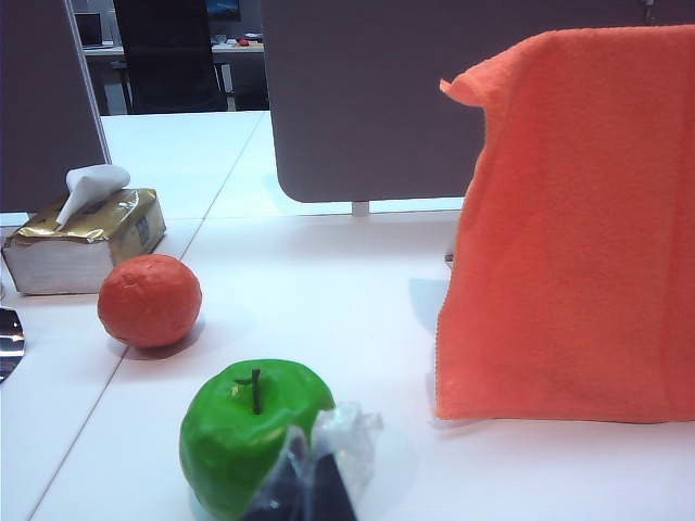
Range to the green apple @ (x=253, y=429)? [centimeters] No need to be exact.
22 cm or so.

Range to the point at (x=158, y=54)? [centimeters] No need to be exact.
251 cm or so.

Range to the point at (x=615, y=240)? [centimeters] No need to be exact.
30 cm or so.

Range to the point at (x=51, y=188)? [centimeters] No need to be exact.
58 cm or so.

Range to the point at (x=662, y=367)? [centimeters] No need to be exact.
31 cm or so.

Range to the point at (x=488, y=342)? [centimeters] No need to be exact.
31 cm or so.

